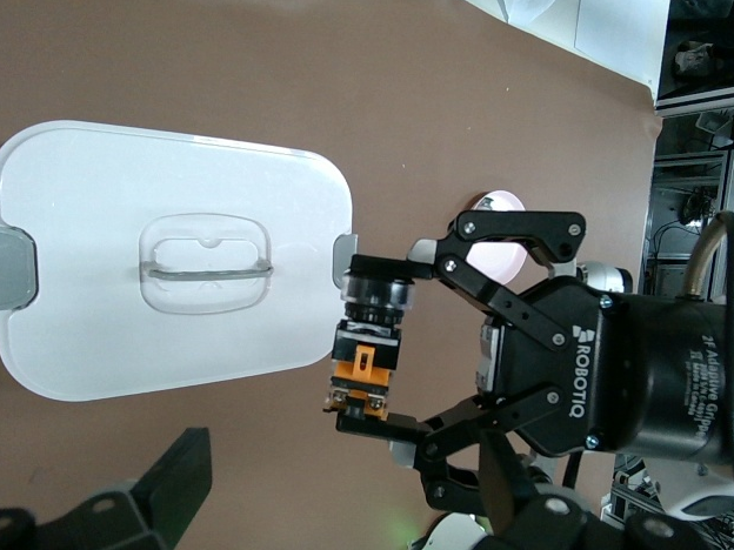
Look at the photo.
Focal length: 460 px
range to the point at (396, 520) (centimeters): 82.6
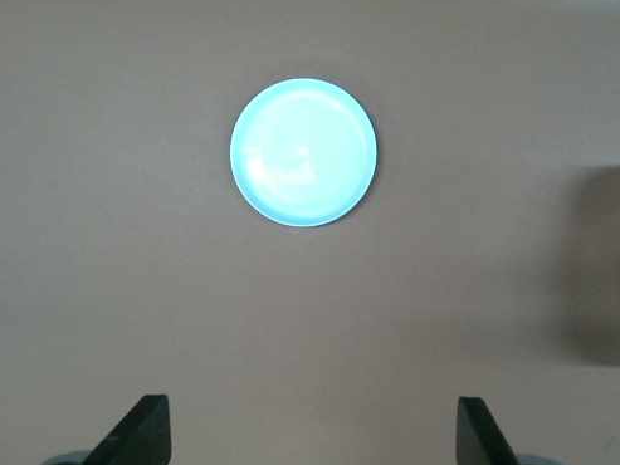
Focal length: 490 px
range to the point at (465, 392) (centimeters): 62.3
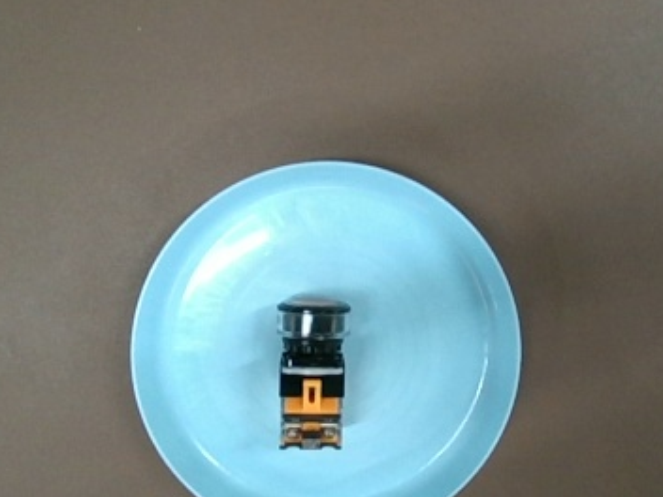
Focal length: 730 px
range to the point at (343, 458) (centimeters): 36.5
